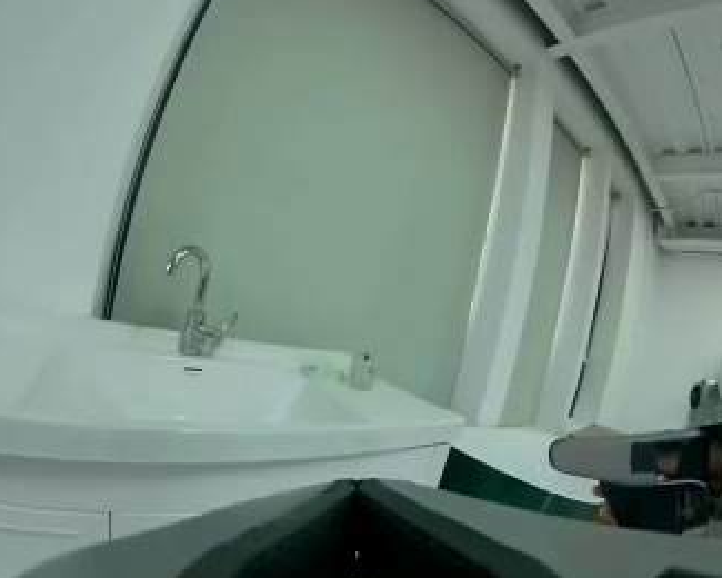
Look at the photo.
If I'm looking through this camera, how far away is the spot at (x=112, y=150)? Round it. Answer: 0.70 m.
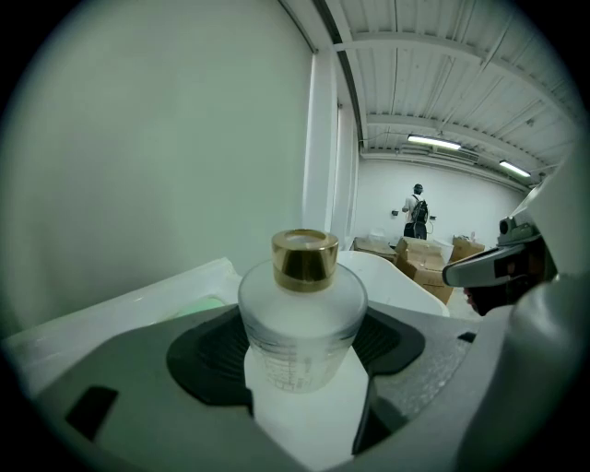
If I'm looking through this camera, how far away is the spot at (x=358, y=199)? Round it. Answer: 3.89 m.
